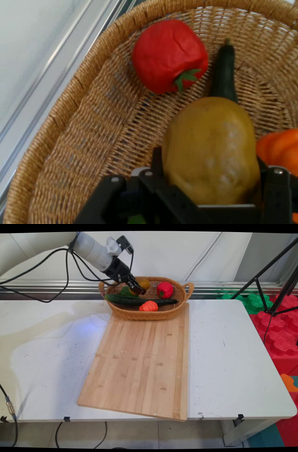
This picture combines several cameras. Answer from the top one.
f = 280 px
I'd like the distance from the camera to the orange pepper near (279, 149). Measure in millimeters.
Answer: Approx. 219 millimeters.
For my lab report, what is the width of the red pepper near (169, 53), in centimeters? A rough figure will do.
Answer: Approx. 7 centimeters.
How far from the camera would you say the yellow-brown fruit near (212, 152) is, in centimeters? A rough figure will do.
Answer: Approx. 14 centimeters.
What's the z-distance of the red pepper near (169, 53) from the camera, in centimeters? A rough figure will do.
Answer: Approx. 27 centimeters.
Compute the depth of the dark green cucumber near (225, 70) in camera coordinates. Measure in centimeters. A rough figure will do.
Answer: Approx. 31 centimeters.
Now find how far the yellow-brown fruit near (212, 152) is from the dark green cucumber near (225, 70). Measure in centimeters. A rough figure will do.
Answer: Approx. 19 centimeters.
